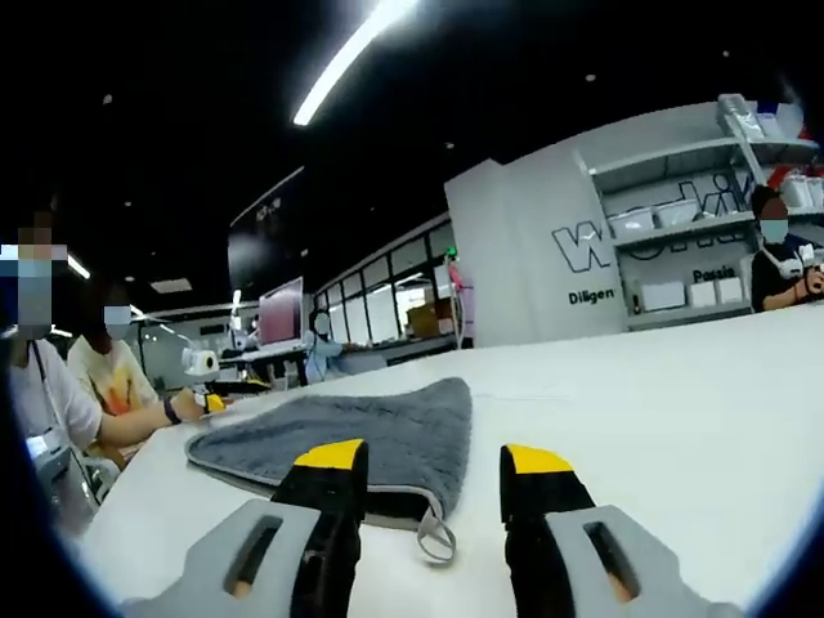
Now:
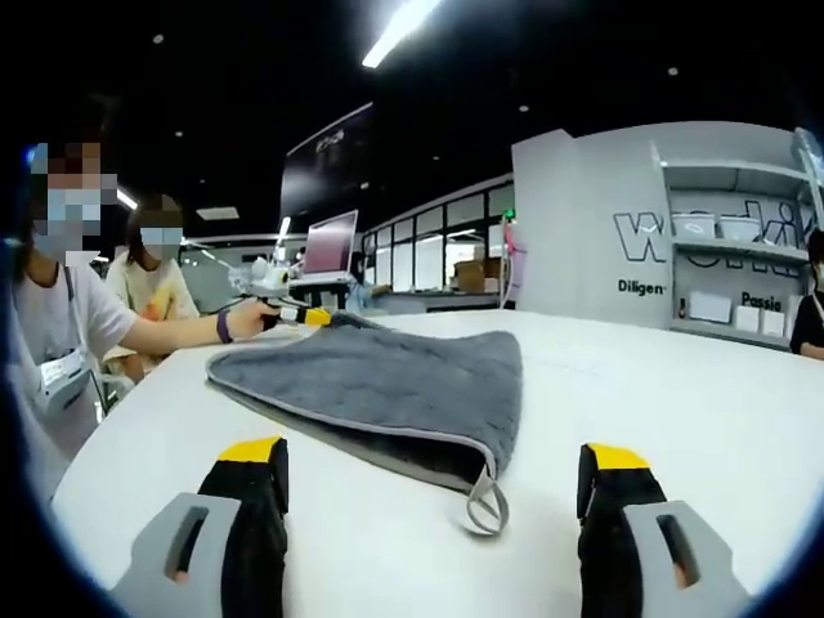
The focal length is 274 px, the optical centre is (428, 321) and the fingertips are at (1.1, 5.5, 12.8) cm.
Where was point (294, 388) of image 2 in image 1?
[267, 461]
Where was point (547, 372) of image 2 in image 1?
[498, 406]
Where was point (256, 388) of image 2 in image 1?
[233, 465]
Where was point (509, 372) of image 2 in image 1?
[456, 418]
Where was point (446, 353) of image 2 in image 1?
[397, 409]
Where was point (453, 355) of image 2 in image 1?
[404, 410]
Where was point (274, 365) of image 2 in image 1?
[246, 442]
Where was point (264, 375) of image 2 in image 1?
[239, 452]
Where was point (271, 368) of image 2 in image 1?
[244, 446]
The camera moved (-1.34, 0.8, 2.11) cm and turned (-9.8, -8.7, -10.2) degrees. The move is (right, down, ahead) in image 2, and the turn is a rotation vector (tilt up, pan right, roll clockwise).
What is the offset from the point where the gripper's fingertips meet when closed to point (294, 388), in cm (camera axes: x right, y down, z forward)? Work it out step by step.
Same point in image 1: (267, 461)
Lens distortion: too large to triangulate
Depth ~ 22.2 cm
Right of the camera ~ -12.2 cm
Down from the camera ~ 6.0 cm
From the fingertips = (right, down, depth) - fingertips = (-12.2, 6.0, 22.2) - (1.1, 5.5, 12.8) = (-13.3, 0.5, 9.4) cm
Between the fingers? no
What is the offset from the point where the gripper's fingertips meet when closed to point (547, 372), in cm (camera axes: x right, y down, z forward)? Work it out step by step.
Same point in image 1: (498, 406)
Lens distortion: too large to triangulate
Depth ~ 31.8 cm
Right of the camera ~ 15.1 cm
Down from the camera ~ 6.4 cm
From the fingertips = (right, down, depth) - fingertips = (15.1, 6.4, 31.8) - (1.1, 5.5, 12.8) = (14.0, 0.9, 19.0) cm
Between the fingers? no
